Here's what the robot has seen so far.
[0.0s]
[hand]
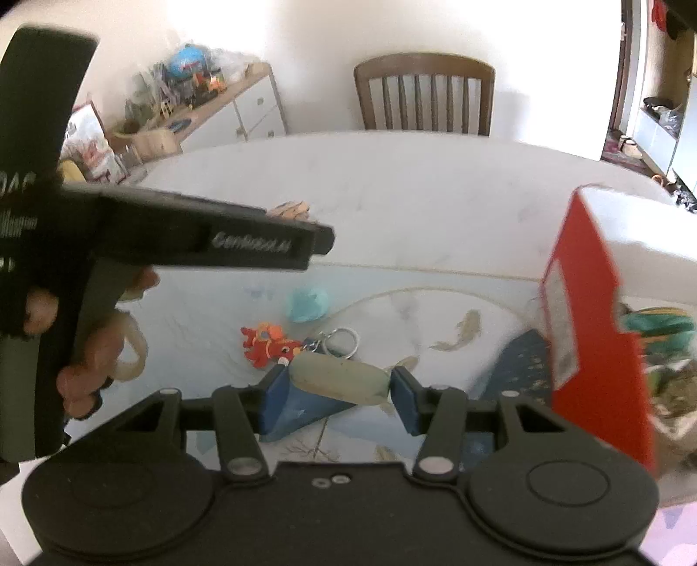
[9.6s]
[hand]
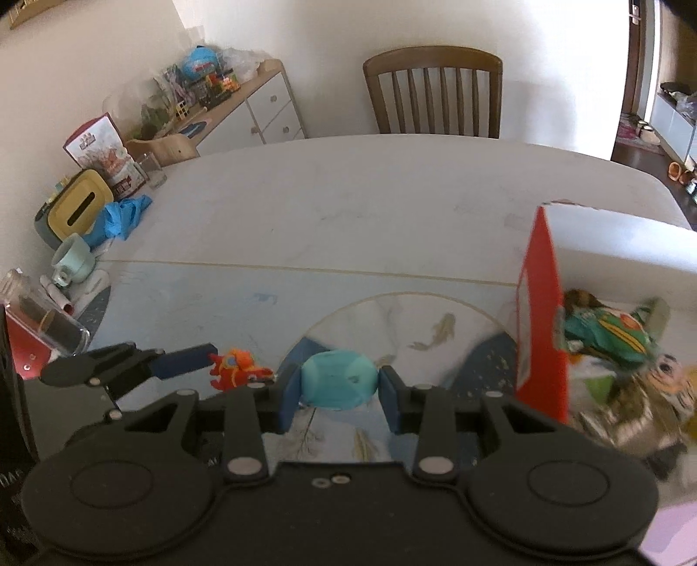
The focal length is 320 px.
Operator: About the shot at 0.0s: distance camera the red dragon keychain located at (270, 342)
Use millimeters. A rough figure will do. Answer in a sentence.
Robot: I'd estimate 255 millimeters.
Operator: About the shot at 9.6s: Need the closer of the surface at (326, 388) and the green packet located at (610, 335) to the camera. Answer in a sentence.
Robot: The surface at (326, 388) sits closer.
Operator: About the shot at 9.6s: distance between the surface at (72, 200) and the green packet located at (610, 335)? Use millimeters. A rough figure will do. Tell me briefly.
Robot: Straight line: 904 millimeters.
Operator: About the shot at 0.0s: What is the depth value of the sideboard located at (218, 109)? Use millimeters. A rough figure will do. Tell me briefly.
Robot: Depth: 735 millimeters.
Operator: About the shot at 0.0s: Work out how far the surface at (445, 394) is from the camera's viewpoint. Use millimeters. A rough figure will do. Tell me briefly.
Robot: Estimated at 93 millimeters.
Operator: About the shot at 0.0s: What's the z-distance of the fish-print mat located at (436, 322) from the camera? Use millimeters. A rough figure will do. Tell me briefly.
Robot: Estimated at 256 millimeters.
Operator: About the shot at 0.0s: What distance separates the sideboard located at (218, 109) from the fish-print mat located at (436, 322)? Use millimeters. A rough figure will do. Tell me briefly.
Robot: roughly 829 millimeters
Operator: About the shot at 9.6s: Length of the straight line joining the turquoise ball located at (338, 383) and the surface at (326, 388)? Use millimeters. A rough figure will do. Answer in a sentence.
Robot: I get 5 millimeters.
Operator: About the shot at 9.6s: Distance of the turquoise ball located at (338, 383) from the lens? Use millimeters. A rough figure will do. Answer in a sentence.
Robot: Its depth is about 127 millimeters.
